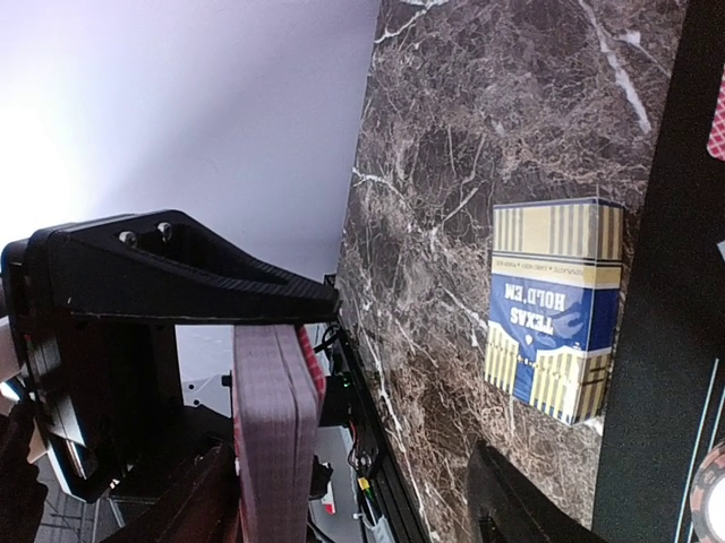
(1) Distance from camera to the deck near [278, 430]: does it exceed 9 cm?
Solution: no
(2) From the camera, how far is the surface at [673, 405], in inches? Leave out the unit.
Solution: 3.9
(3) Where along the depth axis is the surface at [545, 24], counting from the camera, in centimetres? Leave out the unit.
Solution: 15.5
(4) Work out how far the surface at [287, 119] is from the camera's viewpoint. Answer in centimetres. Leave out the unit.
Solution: 46.4
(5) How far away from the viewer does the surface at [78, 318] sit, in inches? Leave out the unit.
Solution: 3.7
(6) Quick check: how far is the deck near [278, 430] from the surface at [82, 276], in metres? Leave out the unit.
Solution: 0.066
